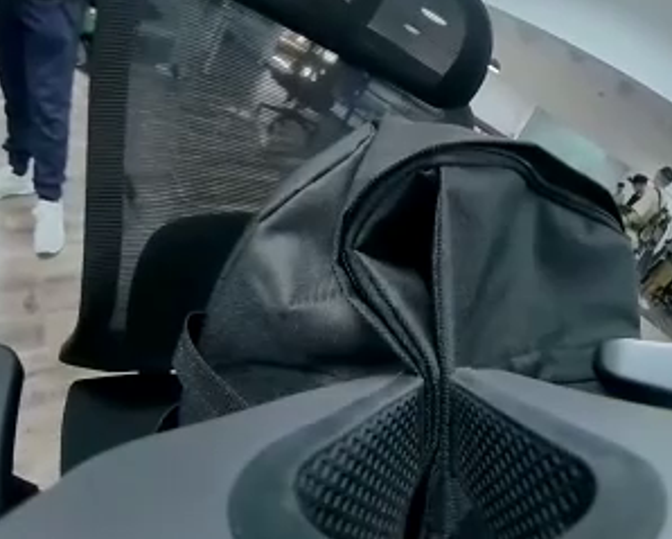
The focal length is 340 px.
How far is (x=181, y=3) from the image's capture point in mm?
282

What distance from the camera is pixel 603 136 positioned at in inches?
124.82

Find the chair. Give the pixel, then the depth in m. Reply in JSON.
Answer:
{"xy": [188, 152], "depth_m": 0.373}

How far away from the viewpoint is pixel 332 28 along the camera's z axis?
1.124ft

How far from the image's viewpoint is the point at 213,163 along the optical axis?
391 millimetres

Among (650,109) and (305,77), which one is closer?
(305,77)

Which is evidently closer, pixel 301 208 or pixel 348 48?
pixel 301 208

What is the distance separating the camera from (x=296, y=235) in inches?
5.34

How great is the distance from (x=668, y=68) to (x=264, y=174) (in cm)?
345.7

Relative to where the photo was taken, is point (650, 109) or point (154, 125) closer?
point (154, 125)

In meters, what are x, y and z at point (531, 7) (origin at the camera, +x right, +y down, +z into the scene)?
(1.802, -2.563, 2.334)

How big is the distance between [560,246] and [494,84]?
504.2 cm

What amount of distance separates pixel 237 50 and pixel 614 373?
431 mm

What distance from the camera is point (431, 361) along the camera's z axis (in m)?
0.103

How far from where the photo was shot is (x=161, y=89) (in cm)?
32.6

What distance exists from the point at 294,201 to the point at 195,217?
12.65 inches

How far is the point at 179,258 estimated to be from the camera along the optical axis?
0.431 m

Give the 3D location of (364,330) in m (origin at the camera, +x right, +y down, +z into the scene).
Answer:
(0.009, 0.021, 0.120)
